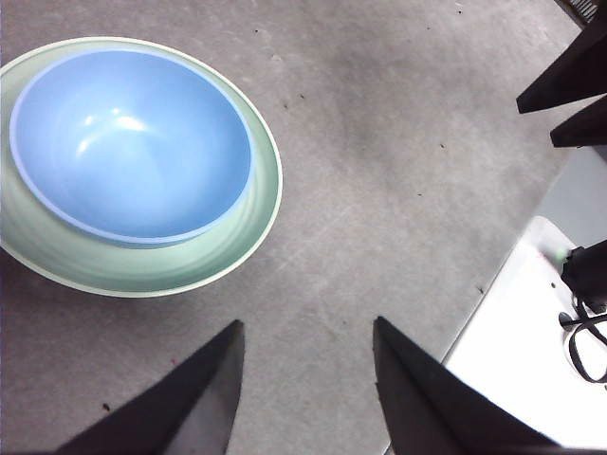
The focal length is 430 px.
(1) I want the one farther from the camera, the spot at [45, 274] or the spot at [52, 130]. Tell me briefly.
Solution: I think the spot at [52, 130].
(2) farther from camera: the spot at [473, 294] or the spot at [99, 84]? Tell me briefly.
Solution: Probably the spot at [473, 294].
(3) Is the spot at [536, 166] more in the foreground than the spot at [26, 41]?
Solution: no
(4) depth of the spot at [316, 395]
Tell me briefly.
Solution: It's 30.1 cm away.
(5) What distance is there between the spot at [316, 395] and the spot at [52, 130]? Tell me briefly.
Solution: Roughly 24.3 cm in a straight line.
